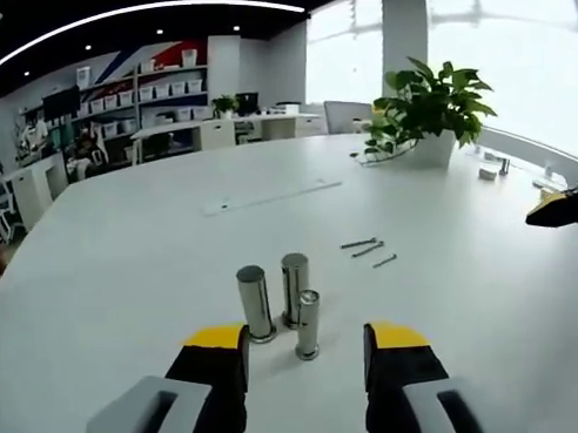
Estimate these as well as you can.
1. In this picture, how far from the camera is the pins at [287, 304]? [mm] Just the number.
191
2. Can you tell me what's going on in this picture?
A gripper with yellow and black fingers is poised over a white table holding shiny metal parts, with a leafy potted plant and office shelves in the background.
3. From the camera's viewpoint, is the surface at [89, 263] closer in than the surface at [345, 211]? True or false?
true
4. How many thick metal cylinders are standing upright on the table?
Three thick metal cylinders are standing upright on the table.
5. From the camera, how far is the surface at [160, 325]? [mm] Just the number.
192
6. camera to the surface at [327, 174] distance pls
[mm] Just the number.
593
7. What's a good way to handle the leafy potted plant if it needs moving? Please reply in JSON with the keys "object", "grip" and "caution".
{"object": "potted plant", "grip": "hold the white pot firmly from its sides and keep it upright", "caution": "avoid pulling on the leaves or snagging the trailing stems"}
